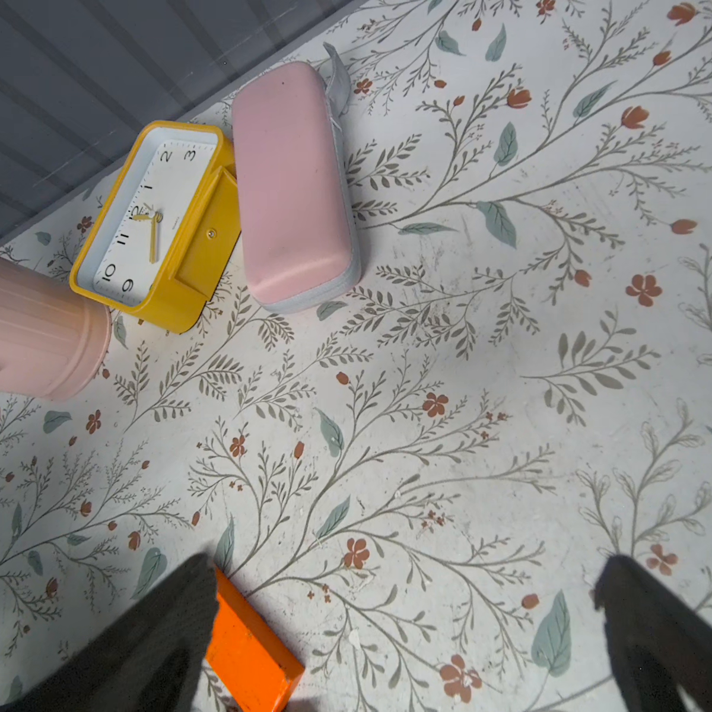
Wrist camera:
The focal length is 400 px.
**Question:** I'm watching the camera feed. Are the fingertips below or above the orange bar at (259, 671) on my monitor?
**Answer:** In the photo, the fingertips are above the orange bar at (259, 671).

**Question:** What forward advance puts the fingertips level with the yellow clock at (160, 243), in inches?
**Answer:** It's 9.4 inches.

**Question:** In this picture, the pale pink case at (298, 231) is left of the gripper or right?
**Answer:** Left!

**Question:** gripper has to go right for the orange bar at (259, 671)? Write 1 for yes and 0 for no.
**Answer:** 0

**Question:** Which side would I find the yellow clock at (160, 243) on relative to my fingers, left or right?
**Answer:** Left, judging by the image.

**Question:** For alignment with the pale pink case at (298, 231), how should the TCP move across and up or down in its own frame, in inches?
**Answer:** The gripper should go 2.9 inches to the left and 1.5 inches up.

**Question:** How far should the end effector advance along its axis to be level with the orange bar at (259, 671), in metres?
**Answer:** About 0.055 metres.

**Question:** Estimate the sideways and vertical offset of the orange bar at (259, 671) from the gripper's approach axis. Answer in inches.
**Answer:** Aligning the claw with the orange bar at (259, 671) in the tool frame takes 3.3 inches to the left and 5.9 inches down.

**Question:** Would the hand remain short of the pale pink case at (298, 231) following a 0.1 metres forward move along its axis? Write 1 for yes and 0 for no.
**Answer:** 1

